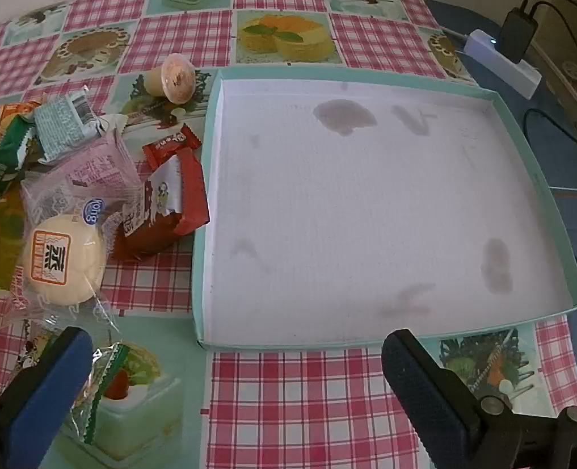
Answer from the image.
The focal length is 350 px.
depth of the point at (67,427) Depth: 158 mm.
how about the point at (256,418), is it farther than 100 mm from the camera Yes
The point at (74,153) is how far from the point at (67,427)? Estimated: 192 mm.
